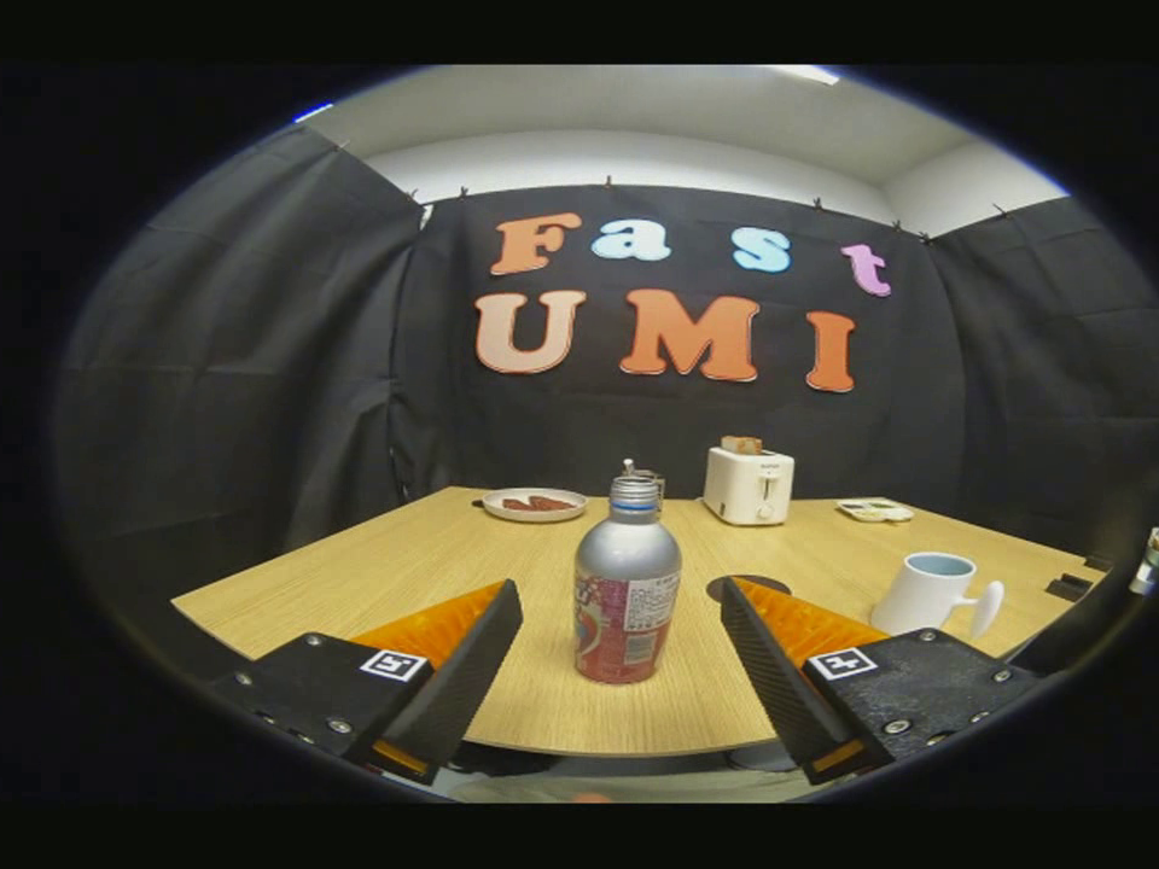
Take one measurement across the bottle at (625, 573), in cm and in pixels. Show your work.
Physical size: about 6.5 cm
Opposite edges: (574, 571), (680, 576)
Size in the image = sqrt((680 - 574)^2 + (576 - 571)^2) = 106 px
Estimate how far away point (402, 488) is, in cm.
93.0
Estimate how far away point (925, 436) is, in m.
0.796
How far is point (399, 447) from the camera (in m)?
0.919
